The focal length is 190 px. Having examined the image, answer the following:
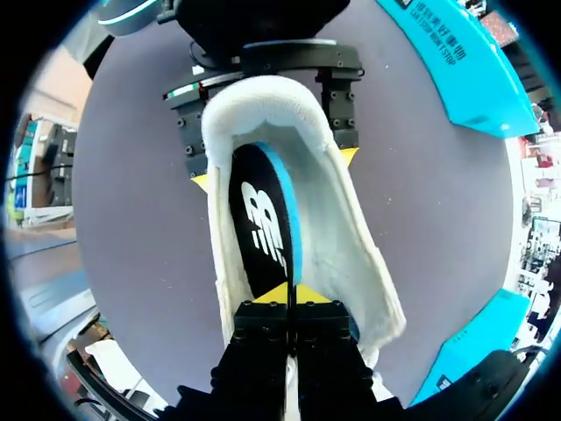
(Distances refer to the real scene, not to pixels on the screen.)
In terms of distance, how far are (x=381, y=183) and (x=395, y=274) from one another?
0.10 meters

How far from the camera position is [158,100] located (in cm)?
14.9

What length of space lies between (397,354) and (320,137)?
32.9 cm

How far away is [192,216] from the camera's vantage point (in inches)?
6.44

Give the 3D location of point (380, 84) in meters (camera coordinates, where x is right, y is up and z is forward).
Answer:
(0.107, 0.160, 0.164)

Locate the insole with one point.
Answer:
(264, 224)

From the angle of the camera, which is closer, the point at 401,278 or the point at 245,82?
the point at 245,82

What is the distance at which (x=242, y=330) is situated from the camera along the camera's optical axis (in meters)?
0.07

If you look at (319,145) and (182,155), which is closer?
(319,145)

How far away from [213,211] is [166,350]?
0.887ft

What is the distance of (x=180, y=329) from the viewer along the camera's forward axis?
0.561 ft

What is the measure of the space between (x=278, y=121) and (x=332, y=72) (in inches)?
2.62

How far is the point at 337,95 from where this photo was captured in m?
0.10

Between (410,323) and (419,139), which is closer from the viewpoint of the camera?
(419,139)

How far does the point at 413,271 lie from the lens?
18.6cm

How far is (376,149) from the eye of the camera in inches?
6.71

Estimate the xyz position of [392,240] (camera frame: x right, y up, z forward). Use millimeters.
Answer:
(109, -27, 180)

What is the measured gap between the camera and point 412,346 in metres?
0.20
